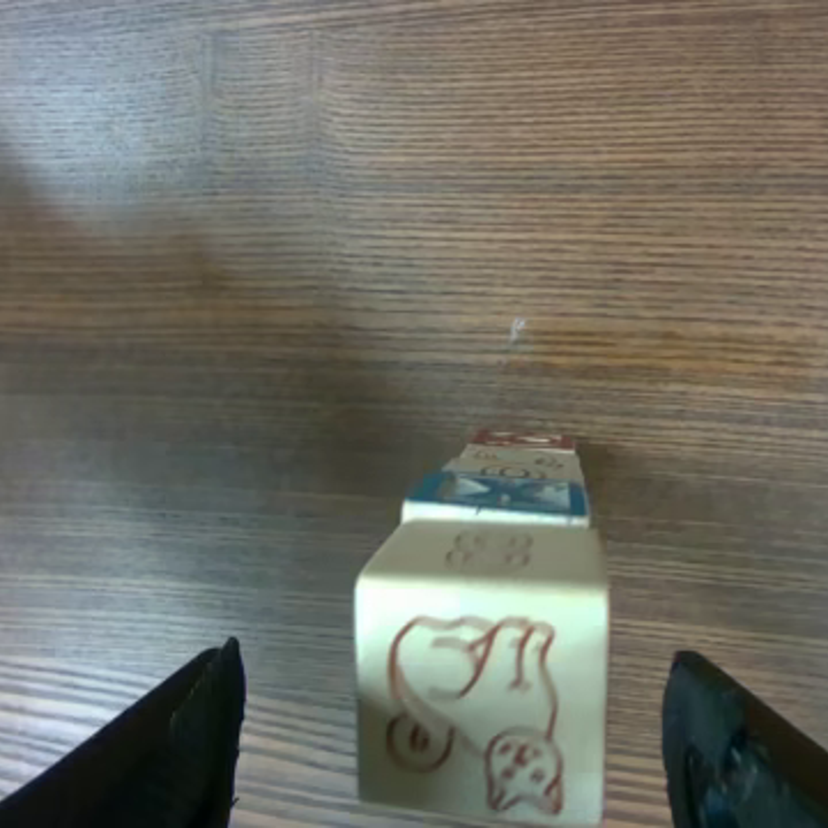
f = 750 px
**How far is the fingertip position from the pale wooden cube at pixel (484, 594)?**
Something like 16mm.

